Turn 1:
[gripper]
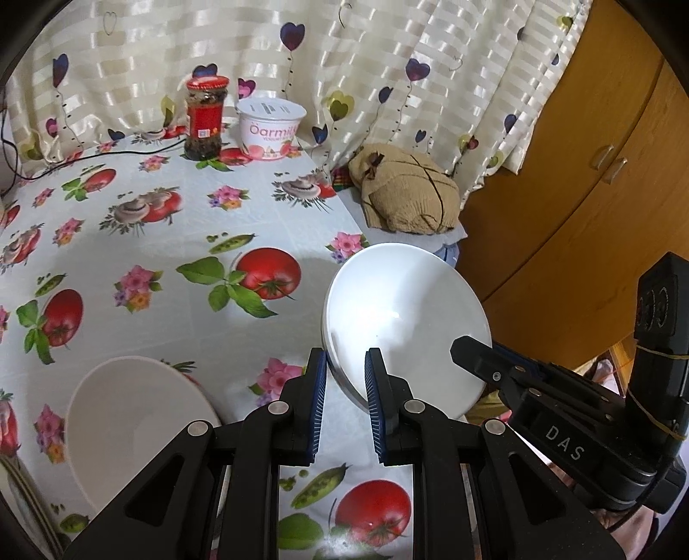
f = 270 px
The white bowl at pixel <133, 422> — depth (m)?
about 0.121 m
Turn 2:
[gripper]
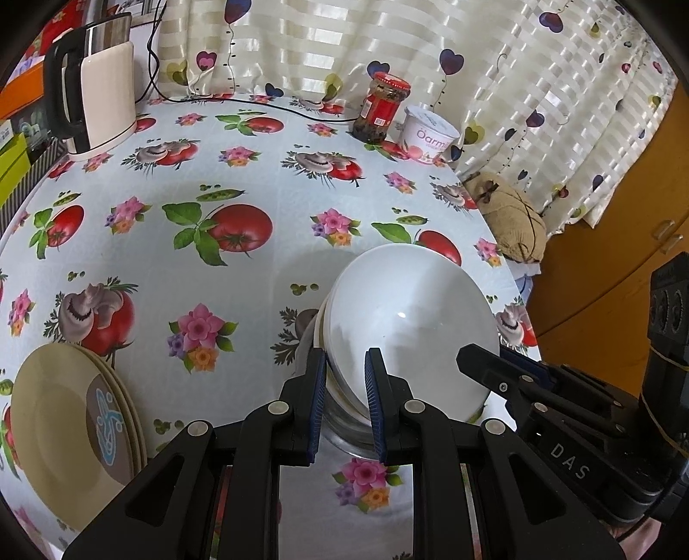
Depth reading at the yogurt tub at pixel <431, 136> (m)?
about 0.399 m
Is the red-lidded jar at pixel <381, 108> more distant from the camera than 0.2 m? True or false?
true
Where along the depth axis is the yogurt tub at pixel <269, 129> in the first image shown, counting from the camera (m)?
about 0.335 m
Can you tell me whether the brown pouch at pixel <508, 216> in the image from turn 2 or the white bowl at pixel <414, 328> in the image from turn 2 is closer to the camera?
the white bowl
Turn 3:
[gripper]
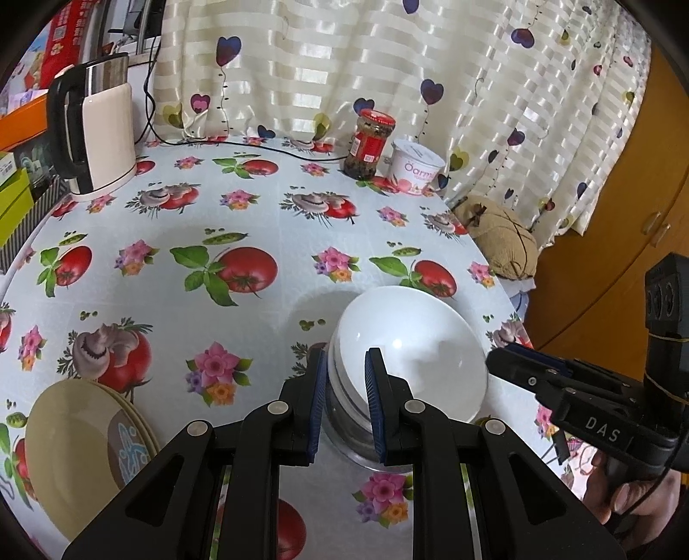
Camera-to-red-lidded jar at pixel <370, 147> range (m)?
about 0.425 m
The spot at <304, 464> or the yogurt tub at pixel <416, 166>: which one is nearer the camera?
the spot at <304, 464>
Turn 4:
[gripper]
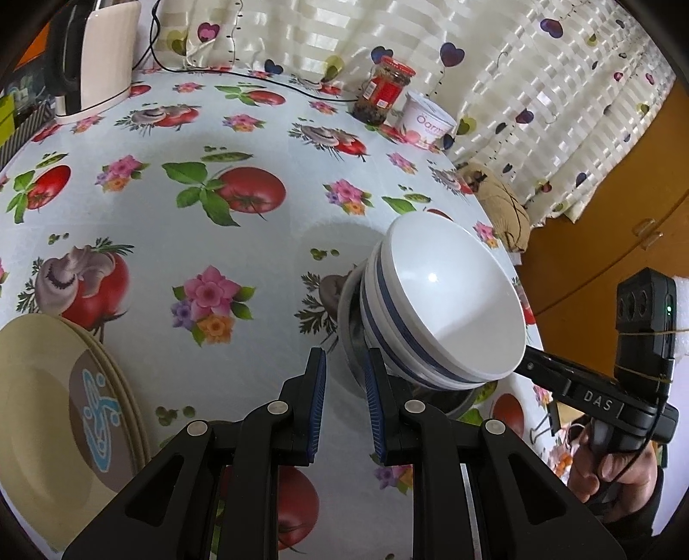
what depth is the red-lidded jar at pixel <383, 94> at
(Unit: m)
about 0.359 m
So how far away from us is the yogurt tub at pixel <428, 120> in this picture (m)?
about 0.394 m
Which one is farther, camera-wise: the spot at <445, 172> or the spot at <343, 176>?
the spot at <445, 172>
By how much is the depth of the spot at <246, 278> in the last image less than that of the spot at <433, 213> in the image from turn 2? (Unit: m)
0.189 m
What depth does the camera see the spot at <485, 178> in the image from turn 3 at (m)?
about 0.684 m
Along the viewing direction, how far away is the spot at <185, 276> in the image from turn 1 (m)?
about 0.230 m
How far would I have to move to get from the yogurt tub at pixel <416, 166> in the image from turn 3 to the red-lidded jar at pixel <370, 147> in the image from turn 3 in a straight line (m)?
about 0.094 m
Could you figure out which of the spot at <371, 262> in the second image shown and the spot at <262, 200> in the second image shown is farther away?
the spot at <262, 200> in the second image shown
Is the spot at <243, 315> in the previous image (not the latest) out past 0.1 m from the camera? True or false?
true
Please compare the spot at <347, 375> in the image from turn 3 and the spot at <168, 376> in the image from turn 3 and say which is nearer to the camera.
the spot at <347, 375> in the image from turn 3
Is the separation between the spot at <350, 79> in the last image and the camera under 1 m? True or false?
true
